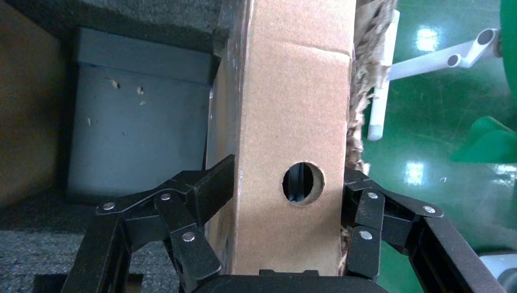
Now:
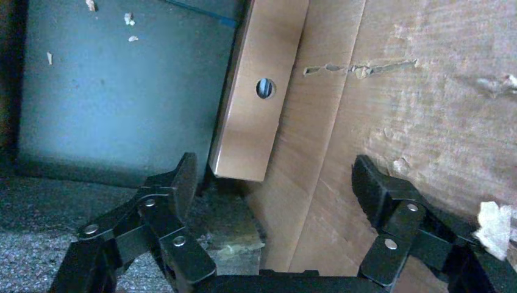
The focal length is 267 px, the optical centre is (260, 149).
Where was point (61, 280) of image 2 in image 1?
on the gripper
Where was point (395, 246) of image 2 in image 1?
on the gripper
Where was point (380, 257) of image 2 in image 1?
on the gripper
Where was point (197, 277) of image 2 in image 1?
on the gripper
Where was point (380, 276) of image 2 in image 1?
on the gripper
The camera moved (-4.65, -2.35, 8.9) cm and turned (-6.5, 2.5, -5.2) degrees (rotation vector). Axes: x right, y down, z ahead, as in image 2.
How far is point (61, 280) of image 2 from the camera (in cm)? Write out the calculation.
Same point in image 1: it moves with the camera, so can't triangulate
Depth by eye ≈ 7.1 cm
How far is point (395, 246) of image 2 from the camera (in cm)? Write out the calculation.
Same point in image 1: it moves with the camera, so can't triangulate
Depth by eye ≈ 8.4 cm
